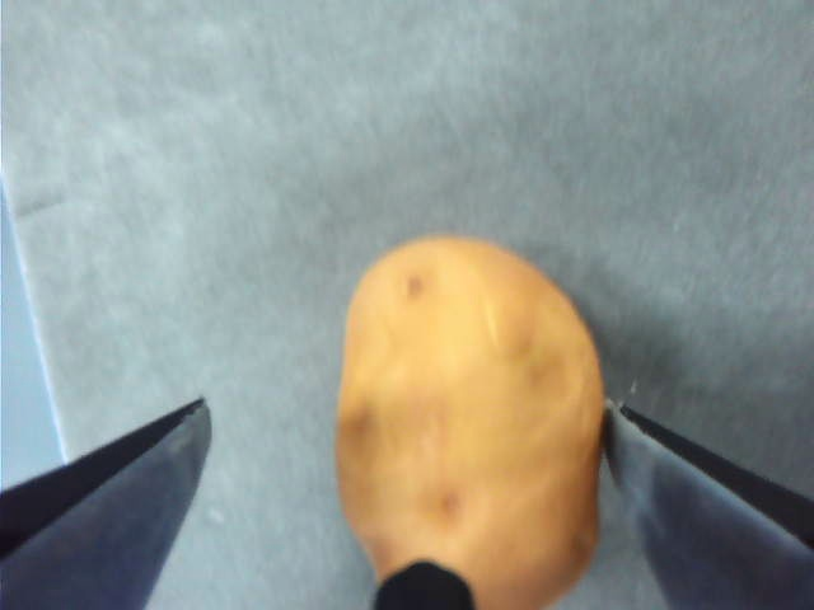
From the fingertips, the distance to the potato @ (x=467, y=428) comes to 3 cm.
